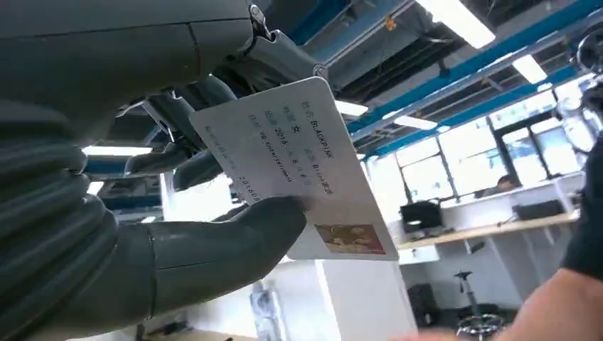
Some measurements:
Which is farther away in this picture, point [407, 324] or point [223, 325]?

point [223, 325]

